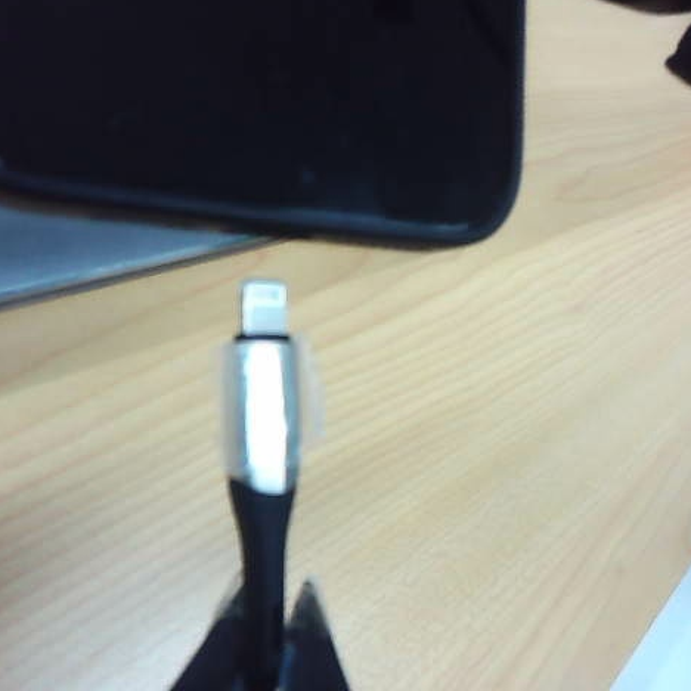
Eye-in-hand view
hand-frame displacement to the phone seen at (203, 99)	Left: 0.6 centimetres, then up: 6.6 centimetres, then forward: 1.3 centimetres
